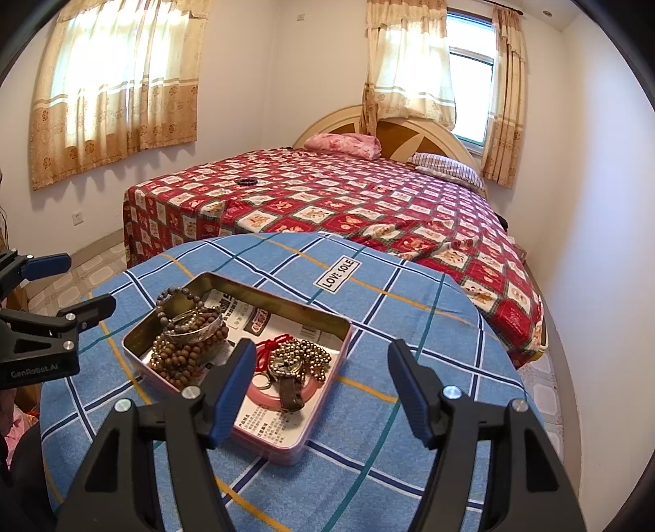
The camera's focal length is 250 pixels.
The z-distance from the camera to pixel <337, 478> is 6.1 in.
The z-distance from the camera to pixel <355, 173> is 48.1 in.
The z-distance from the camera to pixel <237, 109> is 80.9 in.
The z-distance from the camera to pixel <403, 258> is 18.4 in.
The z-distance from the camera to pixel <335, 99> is 79.2 in.
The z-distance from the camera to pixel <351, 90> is 74.9 in.
